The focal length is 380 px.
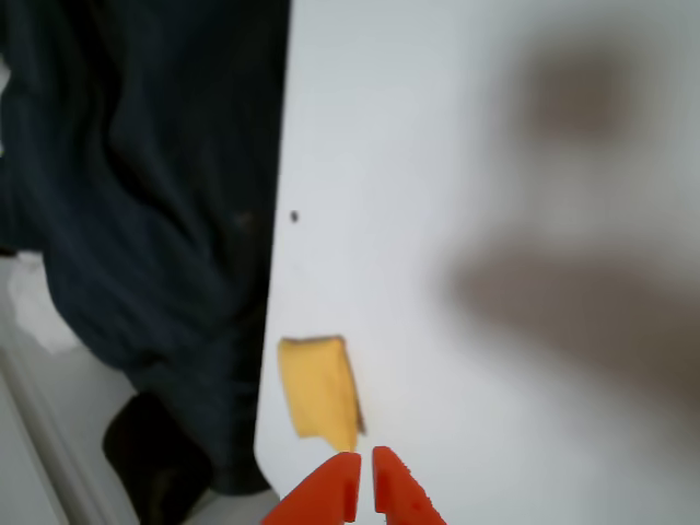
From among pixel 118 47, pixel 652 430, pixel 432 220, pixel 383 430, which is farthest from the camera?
pixel 118 47

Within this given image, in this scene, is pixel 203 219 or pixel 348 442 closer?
pixel 348 442

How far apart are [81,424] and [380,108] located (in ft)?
2.96

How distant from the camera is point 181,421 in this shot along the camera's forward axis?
73.4 cm

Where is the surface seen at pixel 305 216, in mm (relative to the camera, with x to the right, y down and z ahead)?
(-28, -35, 253)

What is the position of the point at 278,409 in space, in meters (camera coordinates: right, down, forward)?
(-0.063, 0.129, 0.345)

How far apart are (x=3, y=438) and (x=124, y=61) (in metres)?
0.78

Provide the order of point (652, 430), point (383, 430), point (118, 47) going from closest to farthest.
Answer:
point (652, 430), point (383, 430), point (118, 47)

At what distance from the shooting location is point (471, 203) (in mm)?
164

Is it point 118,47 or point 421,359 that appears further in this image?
point 118,47

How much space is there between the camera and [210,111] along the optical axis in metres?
0.34

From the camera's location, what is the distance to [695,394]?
0.404 ft

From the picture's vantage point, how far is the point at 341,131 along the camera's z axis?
0.685 ft

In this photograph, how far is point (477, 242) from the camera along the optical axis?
0.546 feet

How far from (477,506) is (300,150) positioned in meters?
0.23

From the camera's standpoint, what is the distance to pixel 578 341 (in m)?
0.15

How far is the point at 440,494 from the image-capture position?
0.22 meters

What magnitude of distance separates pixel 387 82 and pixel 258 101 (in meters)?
0.19

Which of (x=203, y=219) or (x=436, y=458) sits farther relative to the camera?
(x=203, y=219)

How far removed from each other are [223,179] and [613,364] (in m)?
0.33

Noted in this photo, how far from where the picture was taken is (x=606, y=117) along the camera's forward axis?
0.12 m

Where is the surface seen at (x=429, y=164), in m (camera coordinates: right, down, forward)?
(0.037, -0.048, 0.175)

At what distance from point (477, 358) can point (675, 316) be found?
78 mm
